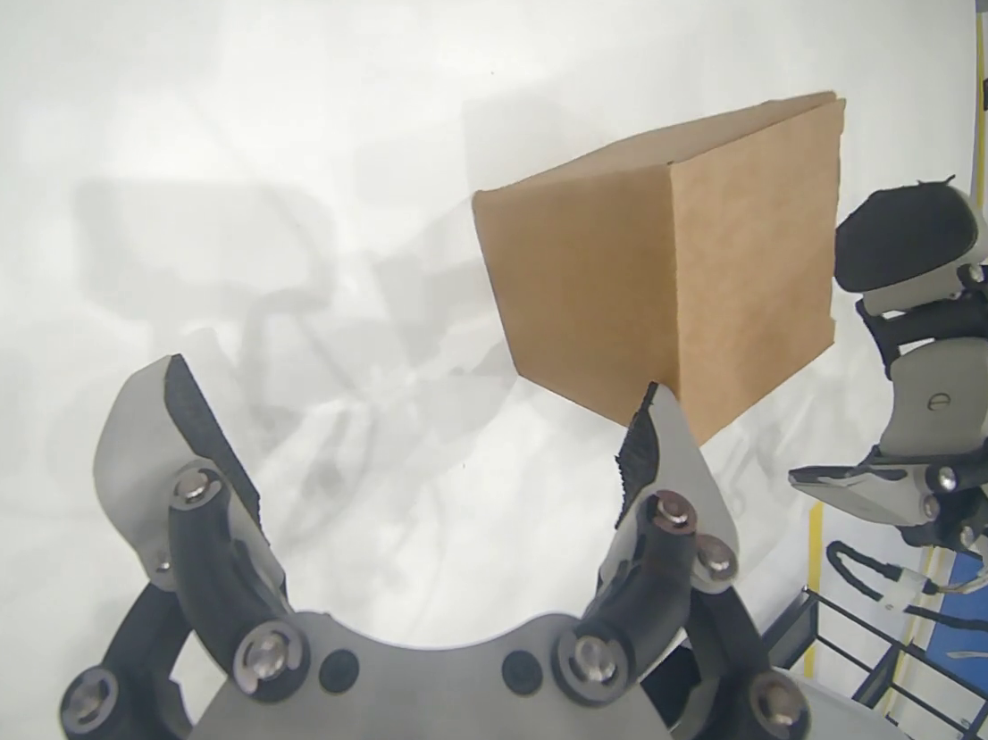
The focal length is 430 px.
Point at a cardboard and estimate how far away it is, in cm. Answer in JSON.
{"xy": [673, 255], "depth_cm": 10.4}
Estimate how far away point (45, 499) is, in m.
0.119
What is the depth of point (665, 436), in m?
0.102
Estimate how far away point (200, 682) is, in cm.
15.7
